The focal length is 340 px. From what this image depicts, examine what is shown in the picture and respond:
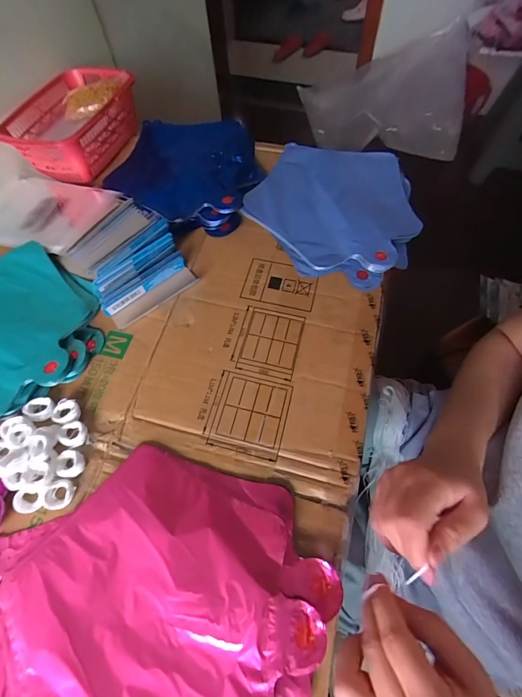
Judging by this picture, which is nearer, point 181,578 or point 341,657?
point 341,657

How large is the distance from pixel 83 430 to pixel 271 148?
52.0cm

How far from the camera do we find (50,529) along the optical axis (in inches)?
12.31

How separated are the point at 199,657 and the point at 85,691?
89 mm

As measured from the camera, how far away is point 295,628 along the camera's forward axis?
0.854 ft

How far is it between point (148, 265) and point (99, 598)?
33.8 centimetres

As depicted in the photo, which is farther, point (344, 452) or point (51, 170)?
point (51, 170)

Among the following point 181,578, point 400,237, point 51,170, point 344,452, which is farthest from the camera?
point 51,170

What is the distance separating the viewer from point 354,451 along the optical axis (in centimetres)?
34.1

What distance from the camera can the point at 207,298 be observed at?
424 mm

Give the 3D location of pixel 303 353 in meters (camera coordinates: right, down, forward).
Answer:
(0.049, 0.006, 0.389)

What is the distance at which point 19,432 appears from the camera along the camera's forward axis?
346mm

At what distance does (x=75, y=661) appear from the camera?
26.4 cm

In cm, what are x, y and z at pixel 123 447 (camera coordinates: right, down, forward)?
(-14.1, 10.2, 34.5)

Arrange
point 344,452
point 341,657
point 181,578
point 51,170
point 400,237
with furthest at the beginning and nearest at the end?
point 51,170, point 400,237, point 344,452, point 181,578, point 341,657

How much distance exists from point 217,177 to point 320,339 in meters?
0.316

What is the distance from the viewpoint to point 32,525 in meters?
0.319

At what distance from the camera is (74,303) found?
42.3 cm

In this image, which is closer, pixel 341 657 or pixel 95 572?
pixel 341 657

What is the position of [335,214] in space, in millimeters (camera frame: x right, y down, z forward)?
(106, -192, 482)

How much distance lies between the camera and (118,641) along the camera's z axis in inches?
10.56

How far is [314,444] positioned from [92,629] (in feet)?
0.792

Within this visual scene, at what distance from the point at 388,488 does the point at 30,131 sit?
0.714m
